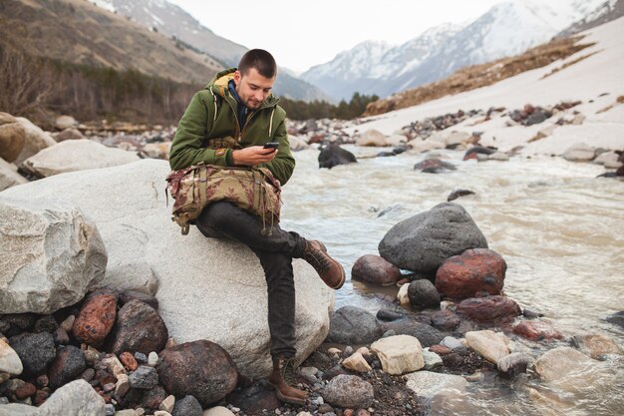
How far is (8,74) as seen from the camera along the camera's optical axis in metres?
19.3

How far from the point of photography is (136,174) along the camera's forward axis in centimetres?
528

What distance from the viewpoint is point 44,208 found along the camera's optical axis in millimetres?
2908

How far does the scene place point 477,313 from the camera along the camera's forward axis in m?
4.47

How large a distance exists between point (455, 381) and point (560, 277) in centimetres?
291

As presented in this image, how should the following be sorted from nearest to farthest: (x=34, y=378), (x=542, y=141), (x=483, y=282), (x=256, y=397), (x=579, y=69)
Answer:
(x=34, y=378) < (x=256, y=397) < (x=483, y=282) < (x=542, y=141) < (x=579, y=69)

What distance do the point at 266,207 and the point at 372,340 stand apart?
1561mm

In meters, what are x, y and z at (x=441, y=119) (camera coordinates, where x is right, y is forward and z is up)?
(7.41, 27.17, 5.09)

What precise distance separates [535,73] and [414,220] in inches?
1329

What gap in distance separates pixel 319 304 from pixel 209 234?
1052 mm

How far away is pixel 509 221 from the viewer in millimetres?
8016

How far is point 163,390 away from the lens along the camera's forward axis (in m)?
2.67

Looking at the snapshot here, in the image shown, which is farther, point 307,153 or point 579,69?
point 579,69

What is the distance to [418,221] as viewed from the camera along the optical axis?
5965 mm

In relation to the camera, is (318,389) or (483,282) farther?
(483,282)

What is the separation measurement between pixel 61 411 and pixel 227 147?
213 centimetres

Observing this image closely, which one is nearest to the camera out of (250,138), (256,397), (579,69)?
(256,397)

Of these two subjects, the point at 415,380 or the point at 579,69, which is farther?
the point at 579,69

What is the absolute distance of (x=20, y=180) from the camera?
710cm

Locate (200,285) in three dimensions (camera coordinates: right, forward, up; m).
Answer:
(-0.84, 3.59, -0.59)

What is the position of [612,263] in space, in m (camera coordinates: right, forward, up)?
(3.70, 5.83, -0.69)

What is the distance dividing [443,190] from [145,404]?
9298 millimetres

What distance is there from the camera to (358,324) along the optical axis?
4.09 meters
